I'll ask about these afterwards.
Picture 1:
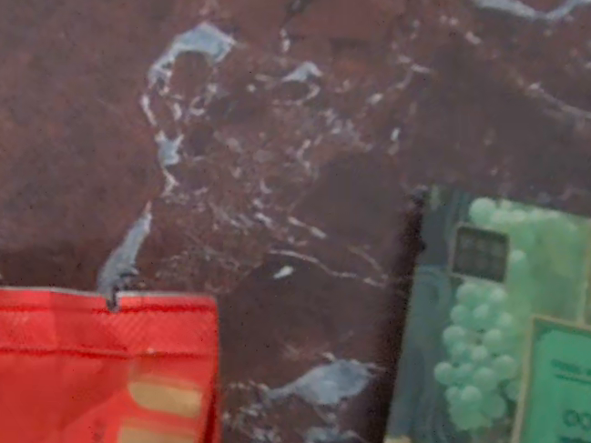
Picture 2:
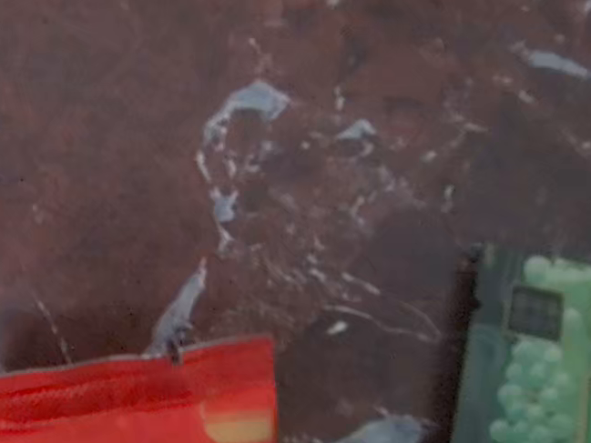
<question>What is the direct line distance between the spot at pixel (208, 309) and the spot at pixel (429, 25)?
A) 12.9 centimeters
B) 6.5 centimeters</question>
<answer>B)</answer>
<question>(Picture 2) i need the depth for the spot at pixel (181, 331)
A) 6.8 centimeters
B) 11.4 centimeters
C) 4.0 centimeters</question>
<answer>B)</answer>
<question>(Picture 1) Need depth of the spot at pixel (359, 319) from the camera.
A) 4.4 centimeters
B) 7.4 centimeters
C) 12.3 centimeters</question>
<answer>C)</answer>
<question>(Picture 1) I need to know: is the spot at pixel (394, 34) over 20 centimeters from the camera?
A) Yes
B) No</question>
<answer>B)</answer>
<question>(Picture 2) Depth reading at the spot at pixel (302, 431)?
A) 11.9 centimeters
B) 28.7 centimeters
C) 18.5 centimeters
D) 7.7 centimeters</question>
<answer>A)</answer>
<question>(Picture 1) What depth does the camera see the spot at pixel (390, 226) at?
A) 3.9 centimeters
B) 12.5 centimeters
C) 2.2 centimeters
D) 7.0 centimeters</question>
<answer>B)</answer>
